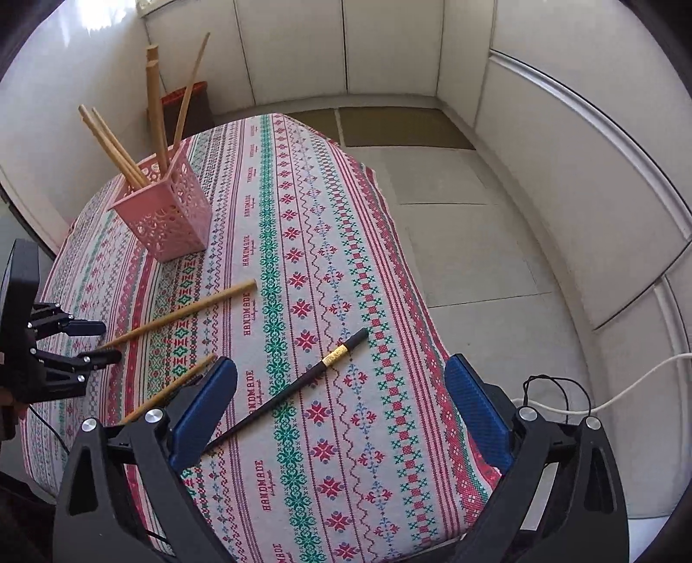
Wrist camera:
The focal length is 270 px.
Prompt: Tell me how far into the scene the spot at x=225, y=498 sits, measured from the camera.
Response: 14.0 cm.

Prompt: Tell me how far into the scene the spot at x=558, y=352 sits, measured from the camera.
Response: 42.8 cm.

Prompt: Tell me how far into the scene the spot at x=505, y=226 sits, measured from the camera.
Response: 61.4 cm.

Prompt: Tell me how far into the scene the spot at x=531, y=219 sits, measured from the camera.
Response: 57.7 cm.

